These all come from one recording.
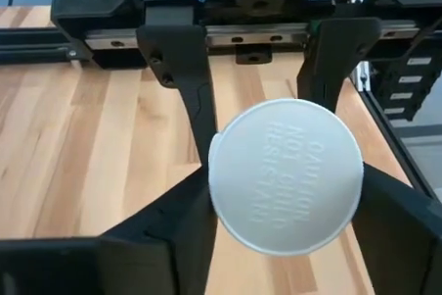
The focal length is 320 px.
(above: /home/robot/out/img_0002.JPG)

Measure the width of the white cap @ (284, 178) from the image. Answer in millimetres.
~44mm

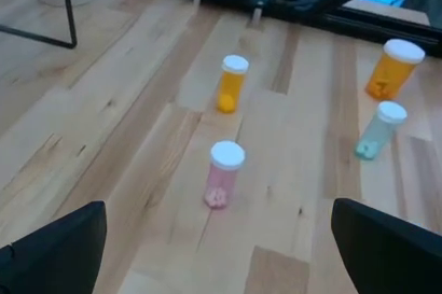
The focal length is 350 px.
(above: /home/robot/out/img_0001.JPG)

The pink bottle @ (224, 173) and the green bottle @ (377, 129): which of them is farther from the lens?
The green bottle

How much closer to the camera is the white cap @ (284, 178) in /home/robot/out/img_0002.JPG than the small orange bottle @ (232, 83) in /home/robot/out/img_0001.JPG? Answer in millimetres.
287mm

